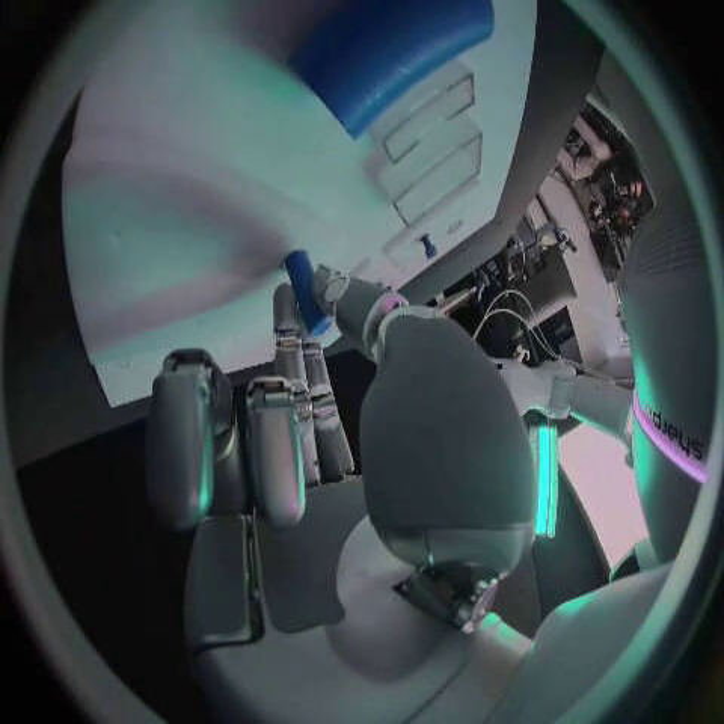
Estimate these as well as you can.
Input: Given point (222, 355) and point (217, 227), return the one closer to the camera.
Output: point (217, 227)
Input: At what distance from the camera does point (466, 257) appear (centimeters)?
Output: 40.8cm
Input: Give me the depth of point (291, 261). I need it in centimeters.
Output: 11.6cm
Input: Between point (217, 252) and point (371, 222), which is at greater depth?
Output: point (371, 222)
